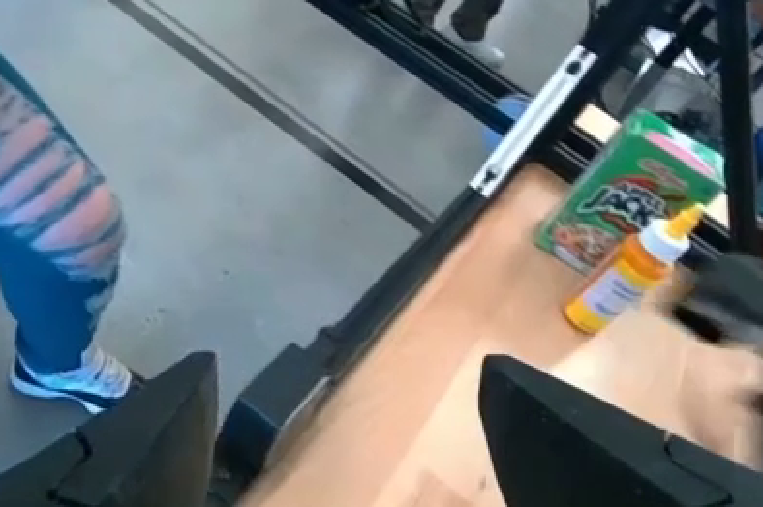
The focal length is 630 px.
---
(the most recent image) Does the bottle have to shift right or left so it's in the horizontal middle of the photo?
Left
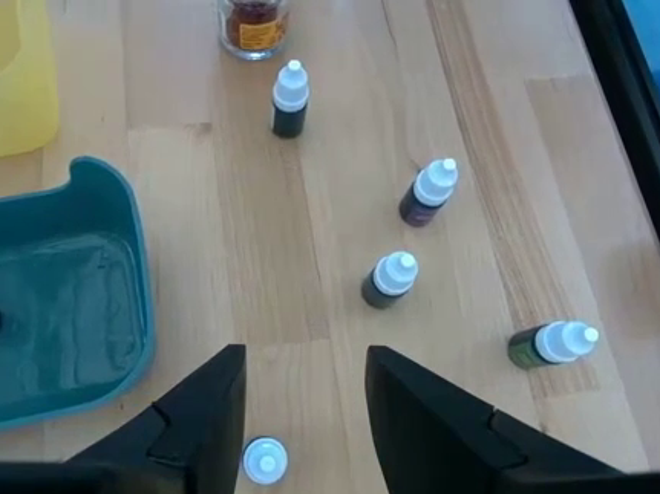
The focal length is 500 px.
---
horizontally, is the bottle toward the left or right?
Right
